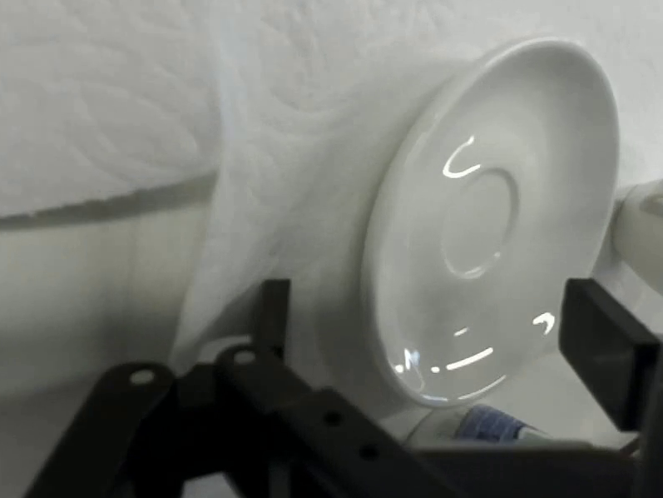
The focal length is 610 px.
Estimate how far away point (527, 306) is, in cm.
22.2
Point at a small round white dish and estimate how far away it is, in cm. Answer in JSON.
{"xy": [489, 222], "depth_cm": 20.1}
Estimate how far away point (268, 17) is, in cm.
13.1
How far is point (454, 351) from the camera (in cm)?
20.6
